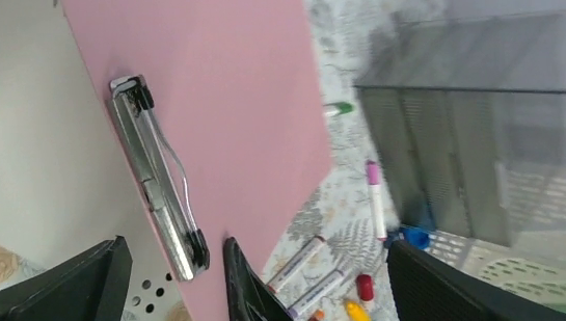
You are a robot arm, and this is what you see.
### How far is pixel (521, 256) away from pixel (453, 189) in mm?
281

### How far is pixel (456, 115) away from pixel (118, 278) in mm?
429

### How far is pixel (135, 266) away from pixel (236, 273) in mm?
127

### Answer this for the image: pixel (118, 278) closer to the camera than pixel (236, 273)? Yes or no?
Yes

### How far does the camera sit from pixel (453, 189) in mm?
564

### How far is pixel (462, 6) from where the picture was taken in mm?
687

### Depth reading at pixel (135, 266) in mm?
344

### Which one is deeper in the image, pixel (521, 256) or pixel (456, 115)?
pixel (521, 256)

